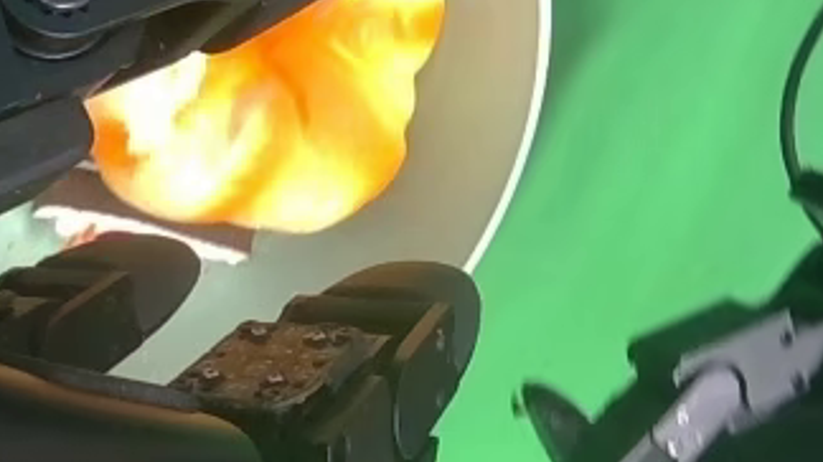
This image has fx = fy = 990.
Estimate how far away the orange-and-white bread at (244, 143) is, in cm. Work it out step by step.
Real span ≈ 8.8 cm
Edges: (132, 205), (436, 40)
Apparent span = sqrt((436 - 132)^2 + (205 - 40)^2) = 346 px
Distance = focal length * real span / apparent span = 990 * 8.8 / 346 = 25.2 cm
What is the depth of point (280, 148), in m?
0.245
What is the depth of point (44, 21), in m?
0.078
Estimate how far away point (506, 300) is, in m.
0.433
